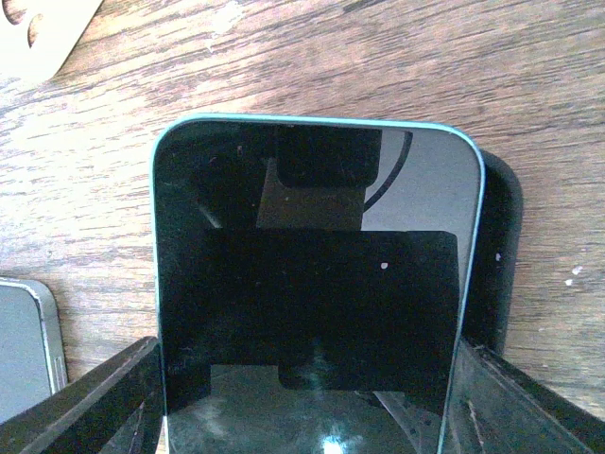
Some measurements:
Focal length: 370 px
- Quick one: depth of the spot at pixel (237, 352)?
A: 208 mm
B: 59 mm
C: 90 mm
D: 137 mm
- C
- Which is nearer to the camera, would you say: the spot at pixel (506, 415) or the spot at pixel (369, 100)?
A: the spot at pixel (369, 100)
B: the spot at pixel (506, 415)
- B
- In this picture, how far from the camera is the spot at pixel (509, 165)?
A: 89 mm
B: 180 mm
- A
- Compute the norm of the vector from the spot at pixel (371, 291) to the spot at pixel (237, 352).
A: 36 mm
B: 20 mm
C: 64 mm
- A
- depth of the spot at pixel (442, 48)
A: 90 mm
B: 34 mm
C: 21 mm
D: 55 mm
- A
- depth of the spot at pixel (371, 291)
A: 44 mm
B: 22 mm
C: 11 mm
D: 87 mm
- D
